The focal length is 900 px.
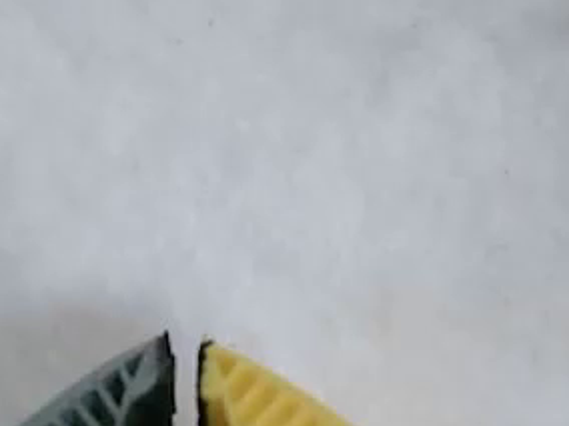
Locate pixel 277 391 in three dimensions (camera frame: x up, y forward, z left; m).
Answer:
(-0.023, 0.117, 0.001)

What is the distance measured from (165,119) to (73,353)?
4.3cm

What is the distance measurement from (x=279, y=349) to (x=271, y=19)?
0.056 meters

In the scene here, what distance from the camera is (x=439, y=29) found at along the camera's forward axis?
151 mm

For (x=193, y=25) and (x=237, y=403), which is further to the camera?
(x=193, y=25)

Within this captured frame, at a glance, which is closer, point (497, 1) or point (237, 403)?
point (237, 403)

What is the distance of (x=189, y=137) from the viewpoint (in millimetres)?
153

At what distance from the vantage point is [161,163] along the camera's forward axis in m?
0.153

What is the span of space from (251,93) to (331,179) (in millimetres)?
20

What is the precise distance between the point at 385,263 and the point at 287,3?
48 millimetres

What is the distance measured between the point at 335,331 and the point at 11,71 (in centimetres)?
7.3

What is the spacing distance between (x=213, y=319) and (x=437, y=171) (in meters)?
0.044

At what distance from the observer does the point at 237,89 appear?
6.05 inches

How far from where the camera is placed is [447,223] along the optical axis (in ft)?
0.477

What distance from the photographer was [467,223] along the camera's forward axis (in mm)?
145

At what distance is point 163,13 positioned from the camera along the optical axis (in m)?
0.158

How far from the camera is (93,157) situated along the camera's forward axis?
0.507ft

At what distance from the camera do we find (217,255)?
0.489 ft

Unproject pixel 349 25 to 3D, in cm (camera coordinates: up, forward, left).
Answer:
(3.2, 15.3, -1.1)

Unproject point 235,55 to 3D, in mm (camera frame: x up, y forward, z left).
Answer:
(27, 155, 8)
